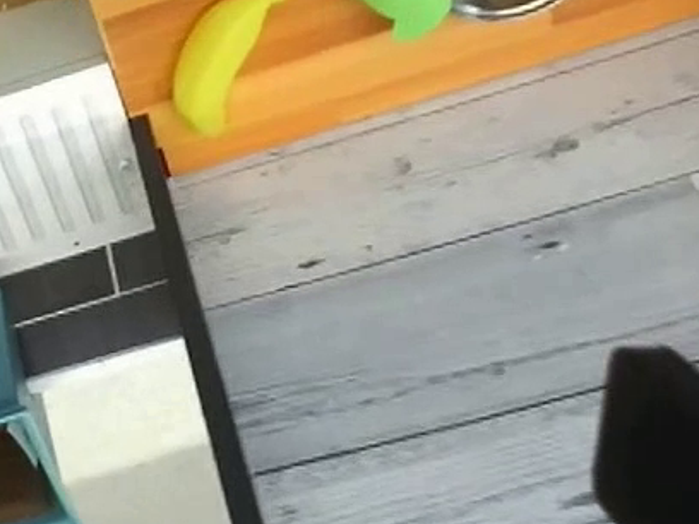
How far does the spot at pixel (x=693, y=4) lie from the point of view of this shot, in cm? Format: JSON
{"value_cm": 72.9}

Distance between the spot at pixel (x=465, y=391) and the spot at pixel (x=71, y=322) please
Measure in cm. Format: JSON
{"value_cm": 23.5}

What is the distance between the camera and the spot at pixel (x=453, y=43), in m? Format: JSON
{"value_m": 0.706}

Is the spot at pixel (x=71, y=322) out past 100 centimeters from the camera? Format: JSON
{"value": false}

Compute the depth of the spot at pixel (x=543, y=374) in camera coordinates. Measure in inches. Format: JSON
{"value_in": 22.2}

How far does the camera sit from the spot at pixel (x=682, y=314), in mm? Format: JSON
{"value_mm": 579}

